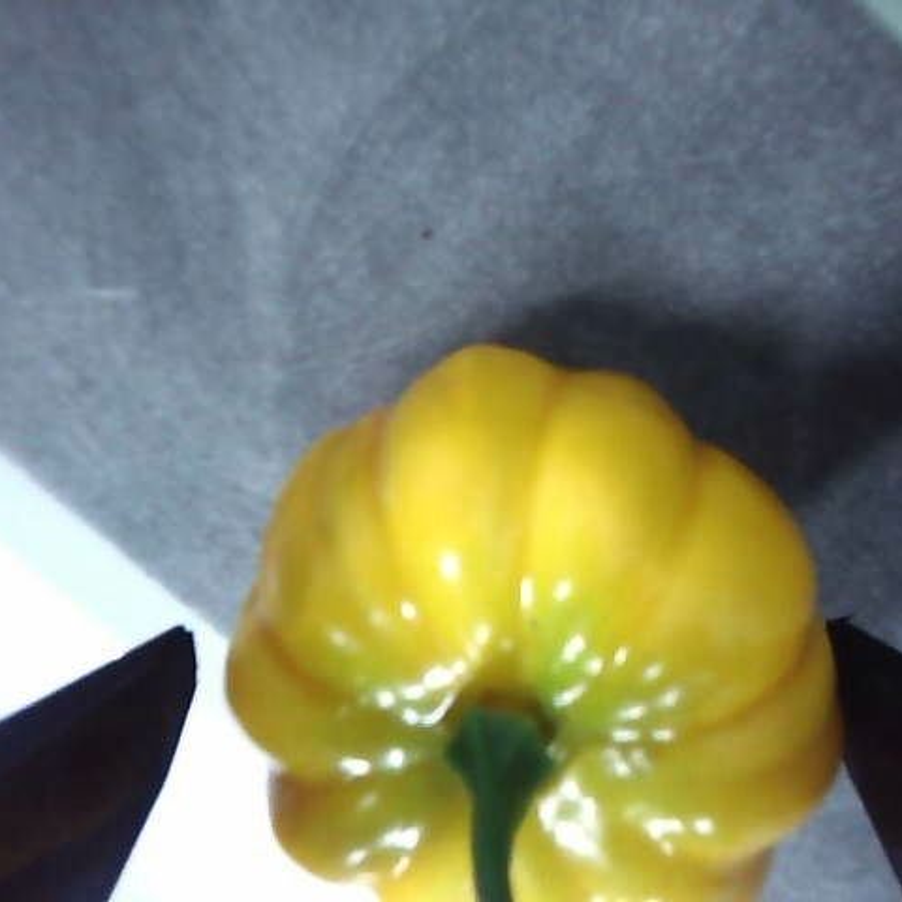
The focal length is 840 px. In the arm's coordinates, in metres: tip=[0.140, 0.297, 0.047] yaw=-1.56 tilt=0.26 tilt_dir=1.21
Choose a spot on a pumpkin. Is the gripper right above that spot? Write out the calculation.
Pumpkin: at (540, 622)
Going straight down, the gripper lands at: (514, 651)
Error right in the image ≈ 0.009 m
Error up in the image ≈ 0.020 m
Image right, in the arm's axes = (cos(yaw), sin(yaw)) = (cos(-1.56), sin(-1.56)) = (0.011, -1.000)
Image up, in the arm's axes = (-sin(yaw), cos(yaw)) = (1.000, 0.011)
Move = error right × image right + error up × image up = 0.009 × (0.011, -1.000) + 0.020 × (1.000, 0.011) = (0.020, -0.009) m
New position = tip + move = (0.140, 0.297) + (0.020, -0.009) = (0.160, 0.288) m
Distance to move = √(0.020² + (-0.009)²) = 0.022 m
Lined up (within 0.02 m)? 0.022 ≥ 0.02, so no
